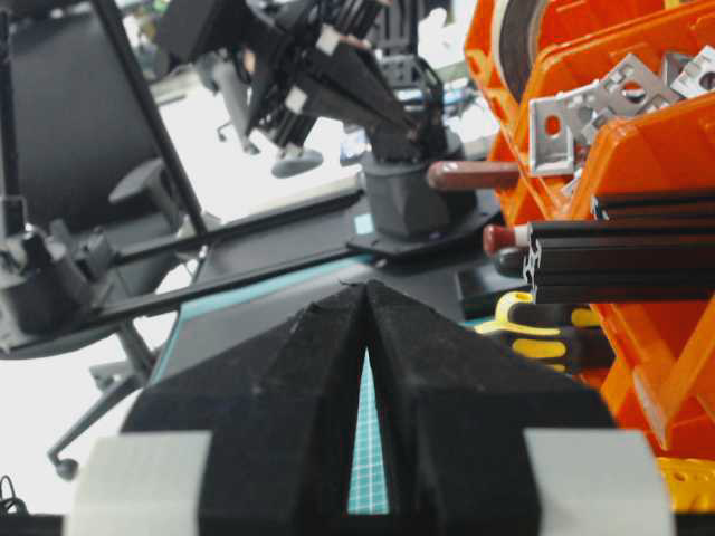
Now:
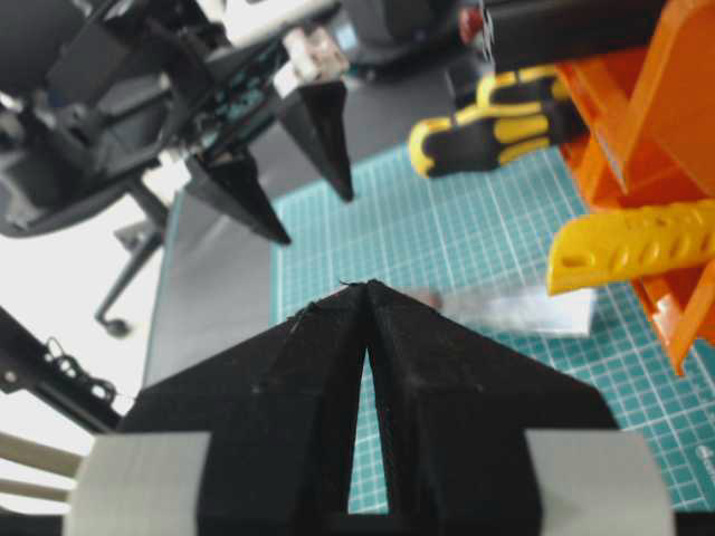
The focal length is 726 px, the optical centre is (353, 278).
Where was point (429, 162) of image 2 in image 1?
hidden
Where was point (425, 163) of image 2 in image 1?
hidden
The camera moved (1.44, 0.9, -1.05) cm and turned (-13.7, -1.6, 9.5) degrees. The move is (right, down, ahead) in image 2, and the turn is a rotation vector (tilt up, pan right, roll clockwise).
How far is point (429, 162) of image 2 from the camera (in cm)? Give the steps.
In image 1: hidden, so can't triangulate
Depth by eye ≈ 40.8 cm
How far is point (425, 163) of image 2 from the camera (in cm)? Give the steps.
In image 1: hidden, so can't triangulate
Depth by eye ≈ 41.0 cm
